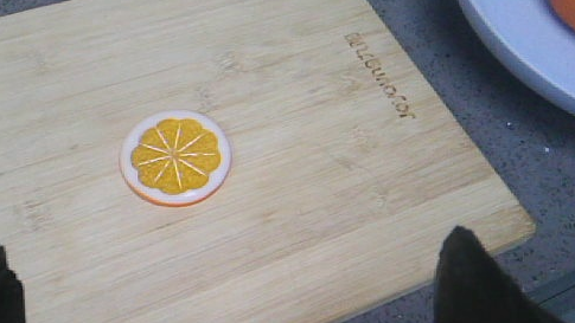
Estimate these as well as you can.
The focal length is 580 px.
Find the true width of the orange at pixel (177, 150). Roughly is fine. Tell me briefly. Somewhere near 0.06 m.
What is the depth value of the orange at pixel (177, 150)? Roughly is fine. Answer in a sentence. The camera is 0.30 m from the orange at pixel (177, 150).
